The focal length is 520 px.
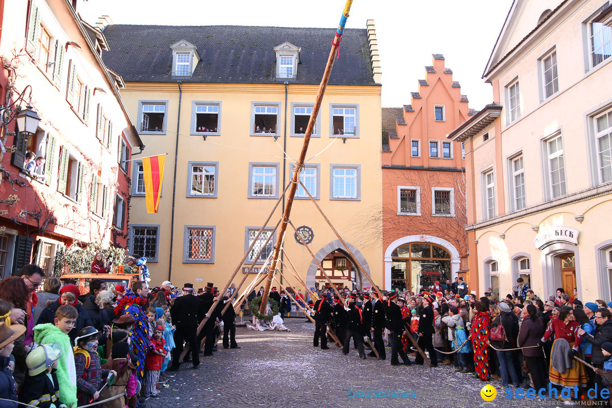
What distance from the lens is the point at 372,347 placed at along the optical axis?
13203 millimetres

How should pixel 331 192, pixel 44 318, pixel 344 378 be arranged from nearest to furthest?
pixel 44 318 < pixel 344 378 < pixel 331 192

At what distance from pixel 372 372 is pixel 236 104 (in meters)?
21.0

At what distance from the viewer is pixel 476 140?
20.6m

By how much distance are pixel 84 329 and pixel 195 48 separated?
88.5 ft

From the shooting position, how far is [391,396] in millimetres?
8422

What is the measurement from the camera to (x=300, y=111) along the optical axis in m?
29.2

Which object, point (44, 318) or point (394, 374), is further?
point (394, 374)

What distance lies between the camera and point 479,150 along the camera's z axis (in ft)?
66.3

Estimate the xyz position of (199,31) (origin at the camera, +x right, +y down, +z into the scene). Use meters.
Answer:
(-6.85, -11.13, 33.41)

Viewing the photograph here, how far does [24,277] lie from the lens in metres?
6.35

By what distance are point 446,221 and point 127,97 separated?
19012 millimetres

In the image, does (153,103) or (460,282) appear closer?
(460,282)

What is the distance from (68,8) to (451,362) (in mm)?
13901

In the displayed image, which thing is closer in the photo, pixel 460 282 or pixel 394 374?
pixel 394 374

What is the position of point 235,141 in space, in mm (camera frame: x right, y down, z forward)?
(-3896, -3458, 28594)

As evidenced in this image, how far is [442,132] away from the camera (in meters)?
28.9

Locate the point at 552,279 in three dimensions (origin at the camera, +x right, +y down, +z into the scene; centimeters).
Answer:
(721, 220, 1516)

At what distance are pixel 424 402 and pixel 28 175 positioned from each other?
10.4m

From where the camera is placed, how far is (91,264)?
1531cm

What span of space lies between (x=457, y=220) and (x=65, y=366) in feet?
84.1

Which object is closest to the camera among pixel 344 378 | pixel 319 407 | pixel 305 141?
pixel 319 407

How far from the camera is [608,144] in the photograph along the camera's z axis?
1298 centimetres
